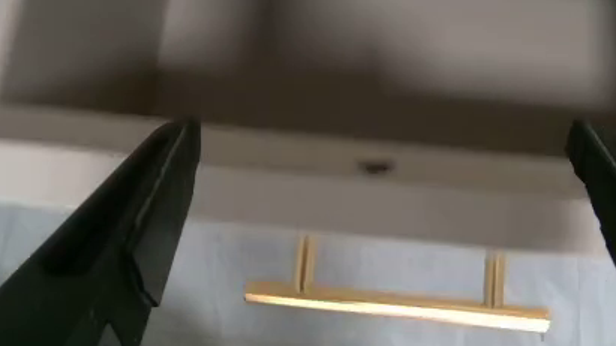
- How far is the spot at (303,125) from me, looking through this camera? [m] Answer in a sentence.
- The camera sees the spot at (303,125) at a depth of 0.333 m.
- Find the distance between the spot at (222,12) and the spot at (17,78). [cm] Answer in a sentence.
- Taking depth into account, the spot at (222,12) and the spot at (17,78) are 15.3 cm apart.
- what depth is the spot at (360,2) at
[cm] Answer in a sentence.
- The z-distance from the camera to the spot at (360,2) is 33.8 cm.
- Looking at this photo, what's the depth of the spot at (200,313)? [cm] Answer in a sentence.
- From the lens, the spot at (200,313) is about 65.5 cm away.
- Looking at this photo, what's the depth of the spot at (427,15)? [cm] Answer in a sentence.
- The z-distance from the camera to the spot at (427,15) is 33.1 cm.
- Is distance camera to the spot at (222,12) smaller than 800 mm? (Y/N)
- Y.
